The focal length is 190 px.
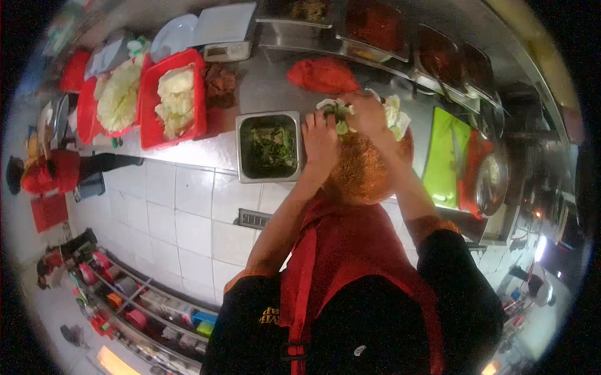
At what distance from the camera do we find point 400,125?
47.9 cm

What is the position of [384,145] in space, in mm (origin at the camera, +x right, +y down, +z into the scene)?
(170, -83, 343)

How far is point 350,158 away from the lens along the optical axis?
52.8 cm

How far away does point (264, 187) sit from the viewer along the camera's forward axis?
4.853 feet

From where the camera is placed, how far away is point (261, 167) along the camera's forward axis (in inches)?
21.32

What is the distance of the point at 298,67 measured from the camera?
0.475 meters

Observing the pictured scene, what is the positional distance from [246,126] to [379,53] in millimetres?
403

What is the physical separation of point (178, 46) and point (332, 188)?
2.400 ft

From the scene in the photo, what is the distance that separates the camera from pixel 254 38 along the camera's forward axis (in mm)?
446

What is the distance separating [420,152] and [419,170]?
2.44 inches

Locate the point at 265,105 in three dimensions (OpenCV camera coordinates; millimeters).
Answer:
(-94, -250, 537)

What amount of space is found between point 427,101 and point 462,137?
0.689ft

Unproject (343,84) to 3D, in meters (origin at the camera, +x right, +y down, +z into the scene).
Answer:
(0.135, -0.300, 0.485)

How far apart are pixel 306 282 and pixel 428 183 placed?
1.823 feet

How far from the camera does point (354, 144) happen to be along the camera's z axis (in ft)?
1.724

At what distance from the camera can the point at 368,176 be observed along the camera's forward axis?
532 millimetres

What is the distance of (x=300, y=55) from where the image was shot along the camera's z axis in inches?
17.77
